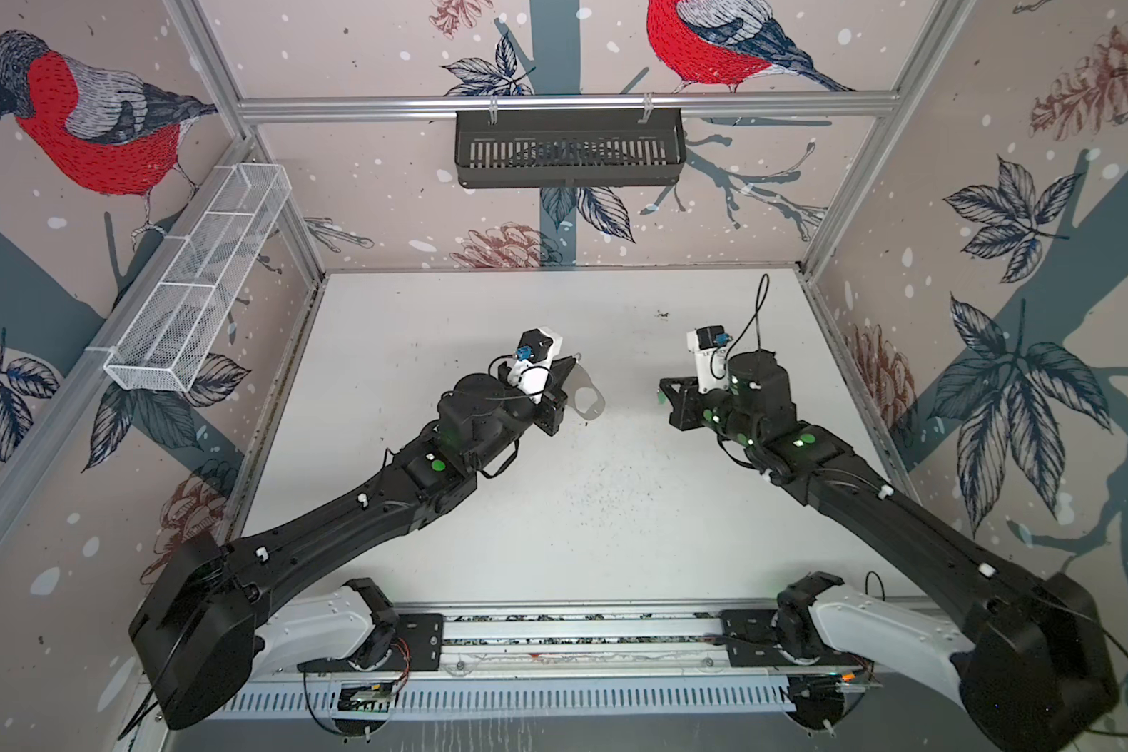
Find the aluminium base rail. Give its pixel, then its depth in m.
(513, 663), 0.736 m
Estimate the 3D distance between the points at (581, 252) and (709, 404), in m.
0.63
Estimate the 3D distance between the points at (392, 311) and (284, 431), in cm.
33.9
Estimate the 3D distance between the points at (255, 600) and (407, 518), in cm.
15.2
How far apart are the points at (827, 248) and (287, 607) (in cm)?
124.2
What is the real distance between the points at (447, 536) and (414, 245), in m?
0.68
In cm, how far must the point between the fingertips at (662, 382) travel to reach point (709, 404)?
12.3
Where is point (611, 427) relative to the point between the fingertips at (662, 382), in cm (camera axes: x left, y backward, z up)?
5.9, -15.1, -10.5
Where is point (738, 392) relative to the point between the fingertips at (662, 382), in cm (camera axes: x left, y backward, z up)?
-4.8, 18.8, 1.3
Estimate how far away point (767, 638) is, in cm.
74.0
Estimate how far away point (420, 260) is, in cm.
128.1
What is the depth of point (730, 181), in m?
1.12
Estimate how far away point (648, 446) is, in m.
0.96
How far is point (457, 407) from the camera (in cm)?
55.8
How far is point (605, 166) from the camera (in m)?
1.09
